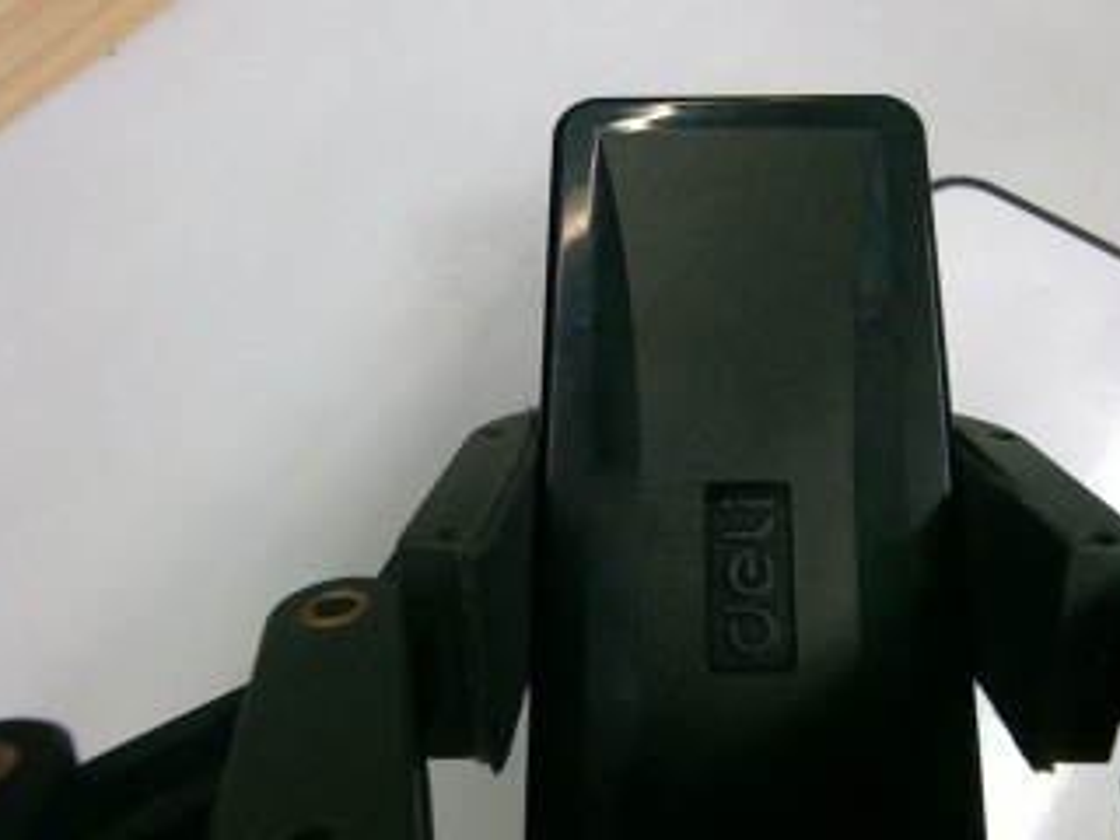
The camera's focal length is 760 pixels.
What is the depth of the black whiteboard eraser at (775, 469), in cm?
8.1
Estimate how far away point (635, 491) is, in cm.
8.0
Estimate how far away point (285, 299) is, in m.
0.218
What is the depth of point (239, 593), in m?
0.186
